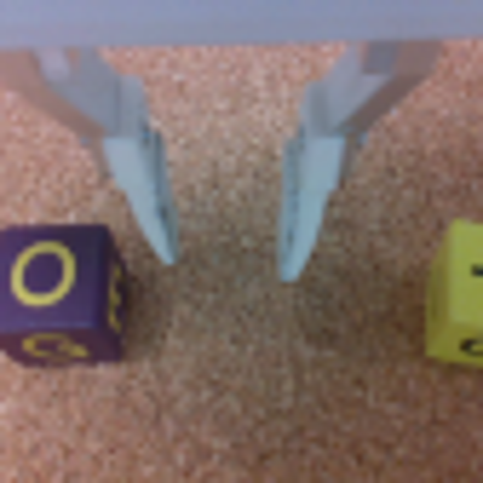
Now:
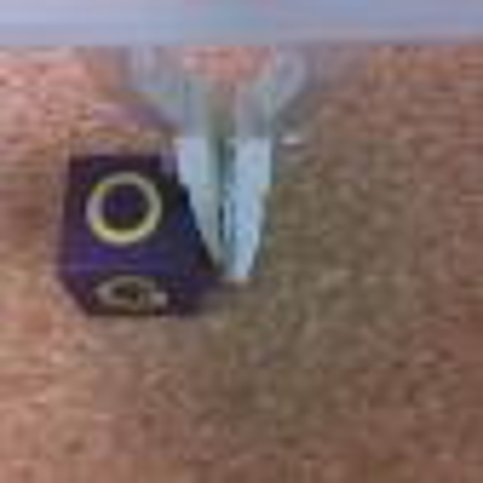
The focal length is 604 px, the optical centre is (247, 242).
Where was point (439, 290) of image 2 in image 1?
[137, 381]
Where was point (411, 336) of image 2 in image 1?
[94, 423]
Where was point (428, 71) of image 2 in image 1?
[204, 168]
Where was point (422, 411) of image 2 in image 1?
out of view
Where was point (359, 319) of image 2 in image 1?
[53, 401]
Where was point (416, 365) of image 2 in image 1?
[88, 451]
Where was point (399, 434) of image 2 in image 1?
out of view
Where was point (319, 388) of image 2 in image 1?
out of view
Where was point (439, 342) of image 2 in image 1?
[118, 431]
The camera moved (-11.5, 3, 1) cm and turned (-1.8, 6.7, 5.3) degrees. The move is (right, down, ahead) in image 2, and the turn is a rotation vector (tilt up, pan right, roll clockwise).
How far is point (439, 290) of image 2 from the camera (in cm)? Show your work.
Match in image 1: (137, 381)
Lens distortion: small
Corrected for the turn = (137, 381) rotated by (1.8, -6.7, -5.3) degrees = (76, 378)
Disparity in x = 76 - 439 = -363 px
Pixels from centre = 76 - 247 = -171 px
Depth = (focal length * move right - pixels from centre * move ahead) / disparity = (604 * (-11.5) - (-171) * 1) / (-363) = (-6946 - (-171)) / (-363) = -6775 / (-363) = 18.7 cm
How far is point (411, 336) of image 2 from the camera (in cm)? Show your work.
Match in image 1: (94, 423)
Lens distortion: small
Corrected for the turn = (94, 423) rotated by (1.8, -6.7, -5.3) degrees = (35, 426)
Disparity in x = 35 - 411 = -376 px
Pixels from centre = 35 - 247 = -212 px
Depth = (focal length * move right - pixels from centre * move ahead) / disparity = (604 * (-11.5) - (-212) * 1) / (-376) = (-6946 - (-212)) / (-376) = -6734 / (-376) = 17.9 cm
